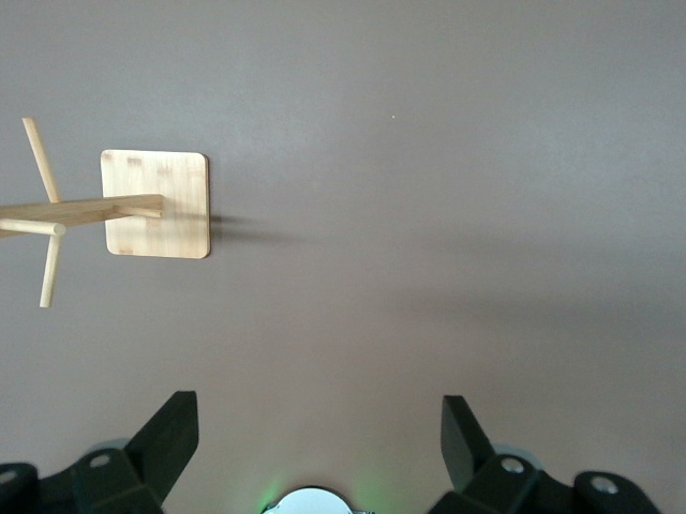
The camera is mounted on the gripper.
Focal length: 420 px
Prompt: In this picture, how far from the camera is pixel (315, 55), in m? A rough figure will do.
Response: 0.59

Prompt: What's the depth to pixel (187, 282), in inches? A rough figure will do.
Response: 26

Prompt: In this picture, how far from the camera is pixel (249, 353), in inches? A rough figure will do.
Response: 27

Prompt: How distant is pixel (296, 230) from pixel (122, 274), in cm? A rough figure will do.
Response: 29

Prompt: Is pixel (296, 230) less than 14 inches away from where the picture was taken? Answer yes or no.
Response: no

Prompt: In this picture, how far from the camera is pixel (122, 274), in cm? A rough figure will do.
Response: 67

